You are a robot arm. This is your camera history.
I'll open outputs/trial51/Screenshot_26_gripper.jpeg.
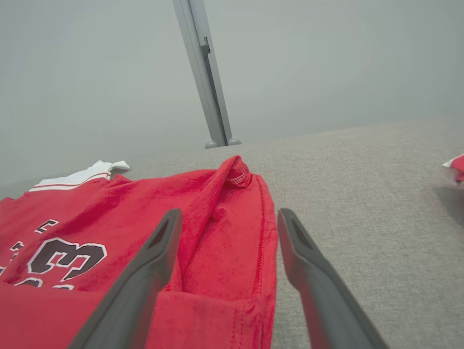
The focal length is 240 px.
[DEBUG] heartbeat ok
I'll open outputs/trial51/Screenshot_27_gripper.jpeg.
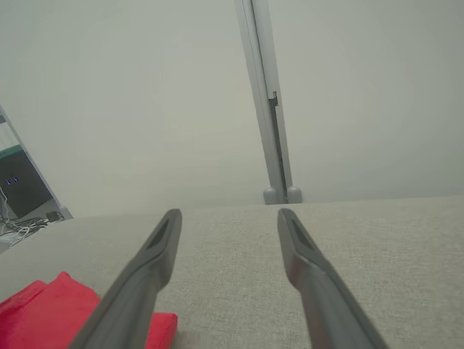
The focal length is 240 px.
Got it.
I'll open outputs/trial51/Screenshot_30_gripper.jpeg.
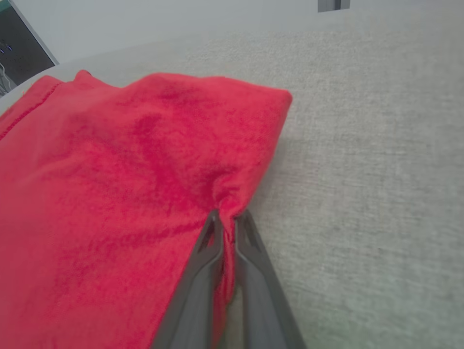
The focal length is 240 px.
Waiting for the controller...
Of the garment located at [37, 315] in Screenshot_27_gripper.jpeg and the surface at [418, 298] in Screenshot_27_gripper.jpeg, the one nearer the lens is the surface at [418, 298] in Screenshot_27_gripper.jpeg.
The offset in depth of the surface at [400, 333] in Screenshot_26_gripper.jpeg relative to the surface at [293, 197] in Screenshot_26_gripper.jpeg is -11.2 centimeters.
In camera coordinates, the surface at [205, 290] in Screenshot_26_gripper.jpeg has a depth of 16.5 centimeters.
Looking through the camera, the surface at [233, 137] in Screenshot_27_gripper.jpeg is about 70.1 centimeters away.
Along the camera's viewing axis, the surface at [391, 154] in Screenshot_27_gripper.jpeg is 59.0 centimeters out.
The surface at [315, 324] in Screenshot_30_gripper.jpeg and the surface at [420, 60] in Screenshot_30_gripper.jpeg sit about 17.8 centimeters from each other.
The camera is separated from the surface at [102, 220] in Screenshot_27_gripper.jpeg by 50.9 centimeters.
